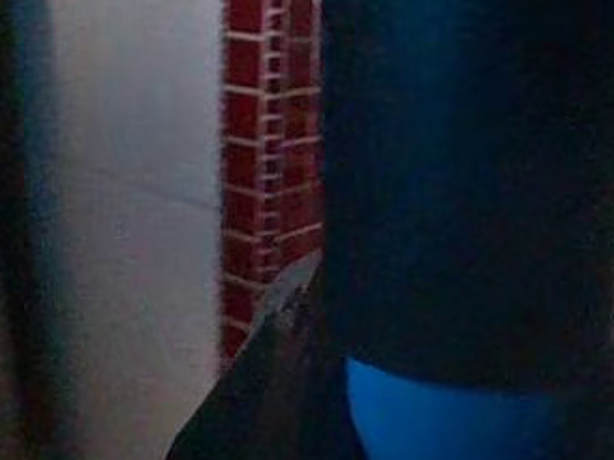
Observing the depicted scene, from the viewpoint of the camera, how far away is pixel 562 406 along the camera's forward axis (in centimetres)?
5.9

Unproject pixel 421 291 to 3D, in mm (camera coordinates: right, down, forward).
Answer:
(9, 5, 56)

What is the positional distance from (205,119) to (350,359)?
28.97 inches

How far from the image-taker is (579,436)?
0.200 feet

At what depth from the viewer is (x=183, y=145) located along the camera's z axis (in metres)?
0.811

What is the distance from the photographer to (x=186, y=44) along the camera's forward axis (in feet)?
2.528

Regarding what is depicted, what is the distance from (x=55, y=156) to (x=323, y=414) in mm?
953

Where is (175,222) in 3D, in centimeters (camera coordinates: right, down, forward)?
(-14.0, -0.7, 84.6)

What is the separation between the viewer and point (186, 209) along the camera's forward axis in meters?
0.829

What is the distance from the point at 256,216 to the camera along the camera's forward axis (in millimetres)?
759

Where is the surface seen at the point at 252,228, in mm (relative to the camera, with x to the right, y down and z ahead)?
(-52, -1, 766)

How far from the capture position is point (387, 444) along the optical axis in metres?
0.062

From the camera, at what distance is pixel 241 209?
77.0 centimetres

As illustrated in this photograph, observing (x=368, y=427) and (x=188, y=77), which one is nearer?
(x=368, y=427)

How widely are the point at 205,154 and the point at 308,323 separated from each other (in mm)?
732

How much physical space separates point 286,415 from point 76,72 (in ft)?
2.936

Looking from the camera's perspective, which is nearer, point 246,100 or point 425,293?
point 425,293

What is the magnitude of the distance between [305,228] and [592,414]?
0.744 meters

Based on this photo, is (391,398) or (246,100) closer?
(391,398)

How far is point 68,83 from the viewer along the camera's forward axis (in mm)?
910
